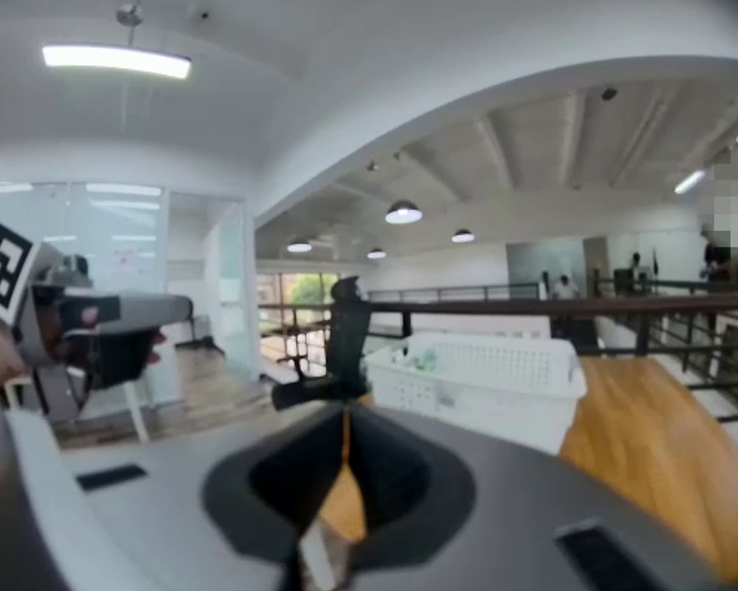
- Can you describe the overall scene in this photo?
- This is a bright indoor space on an upper level, with white walls, a railing and hanging dome lamps. A gripper is in the foreground, with a wooden surface, a white basket and a black office chair beyond it. There are glass partitions on the left and people in the background.
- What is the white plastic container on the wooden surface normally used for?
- Holding and carrying items
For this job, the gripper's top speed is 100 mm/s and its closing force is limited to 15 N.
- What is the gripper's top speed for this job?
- The gripper's top speed is 100 mm/s.
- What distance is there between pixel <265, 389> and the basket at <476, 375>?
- 8.7 ft
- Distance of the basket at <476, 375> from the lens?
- 1.7 ft
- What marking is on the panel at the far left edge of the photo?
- It has a black and white pattern of blocky squares, like a printed marker.
